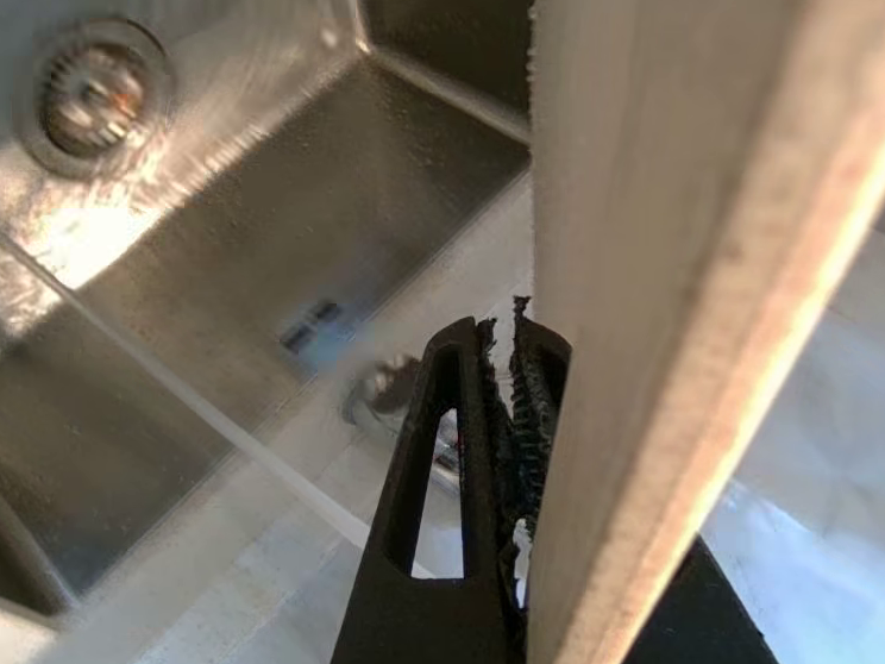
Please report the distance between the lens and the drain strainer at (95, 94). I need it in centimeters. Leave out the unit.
52.3
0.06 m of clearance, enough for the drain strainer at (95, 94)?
no
